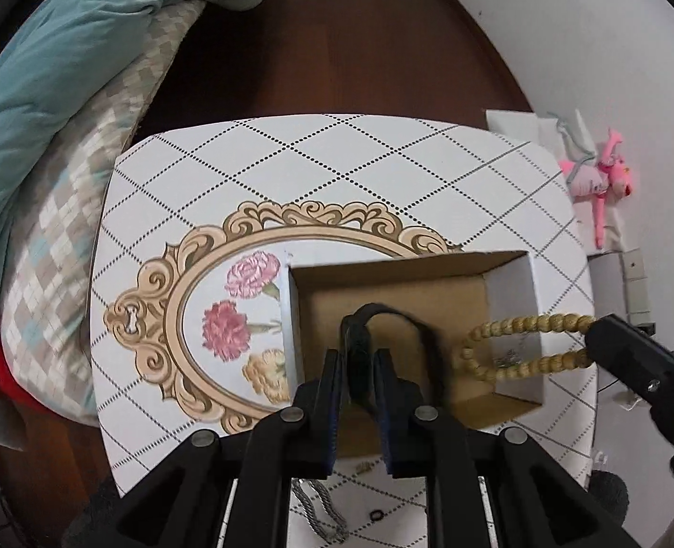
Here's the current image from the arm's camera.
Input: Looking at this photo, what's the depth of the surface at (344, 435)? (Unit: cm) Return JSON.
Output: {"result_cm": 18.9}
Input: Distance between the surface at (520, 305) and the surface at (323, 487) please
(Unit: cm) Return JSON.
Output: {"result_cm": 22.5}
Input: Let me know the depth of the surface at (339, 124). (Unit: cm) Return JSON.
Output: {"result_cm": 27.5}
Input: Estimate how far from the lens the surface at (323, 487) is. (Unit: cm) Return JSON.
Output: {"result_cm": 20.5}
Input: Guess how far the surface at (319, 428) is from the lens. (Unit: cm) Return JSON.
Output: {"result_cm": 7.9}
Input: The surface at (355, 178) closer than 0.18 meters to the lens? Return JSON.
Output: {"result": false}
